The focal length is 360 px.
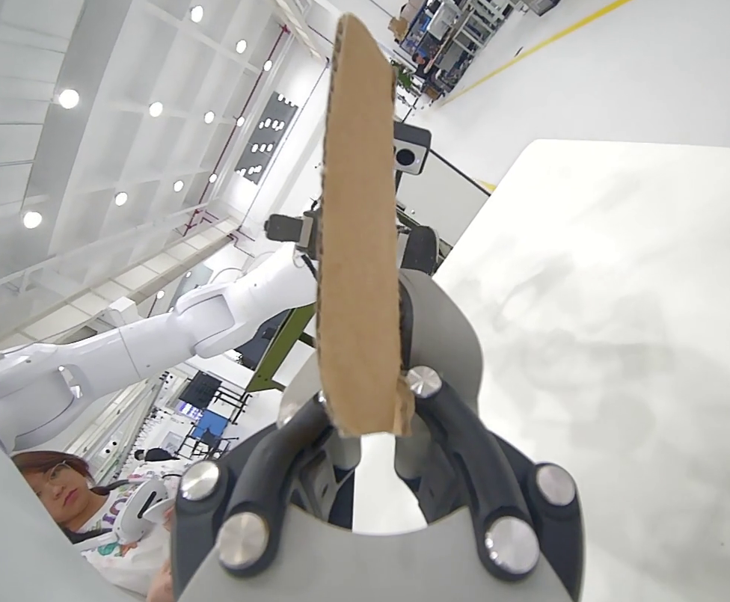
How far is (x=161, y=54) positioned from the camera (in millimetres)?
4421

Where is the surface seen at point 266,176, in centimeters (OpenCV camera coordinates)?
(-174.6, -222.6, 637.7)

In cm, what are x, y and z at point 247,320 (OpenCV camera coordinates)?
(-17.8, 2.7, 55.4)

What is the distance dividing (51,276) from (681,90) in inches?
256.57

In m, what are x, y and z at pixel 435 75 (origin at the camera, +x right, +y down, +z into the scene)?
(0.848, -2.767, 4.125)

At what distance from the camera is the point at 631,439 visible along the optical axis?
0.698 ft

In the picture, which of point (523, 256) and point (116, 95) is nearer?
point (523, 256)

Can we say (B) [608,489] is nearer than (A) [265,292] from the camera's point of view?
Yes

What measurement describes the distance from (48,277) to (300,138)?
13.584 ft

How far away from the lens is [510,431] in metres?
0.32

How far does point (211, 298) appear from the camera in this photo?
56.3 cm

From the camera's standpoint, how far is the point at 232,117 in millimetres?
6352

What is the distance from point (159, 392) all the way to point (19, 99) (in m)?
3.99

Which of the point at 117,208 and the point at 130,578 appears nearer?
the point at 130,578

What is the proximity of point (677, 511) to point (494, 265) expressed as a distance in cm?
35.3

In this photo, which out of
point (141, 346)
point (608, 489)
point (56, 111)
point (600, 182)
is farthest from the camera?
point (56, 111)

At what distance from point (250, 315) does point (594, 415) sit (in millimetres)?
462

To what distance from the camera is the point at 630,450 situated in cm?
21.0

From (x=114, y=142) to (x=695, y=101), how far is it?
5.85 meters

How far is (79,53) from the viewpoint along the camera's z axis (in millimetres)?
3735

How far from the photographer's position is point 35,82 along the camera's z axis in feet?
11.58

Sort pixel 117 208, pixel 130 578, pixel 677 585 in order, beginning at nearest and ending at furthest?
pixel 677 585 < pixel 130 578 < pixel 117 208

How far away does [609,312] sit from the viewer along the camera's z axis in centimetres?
27.5
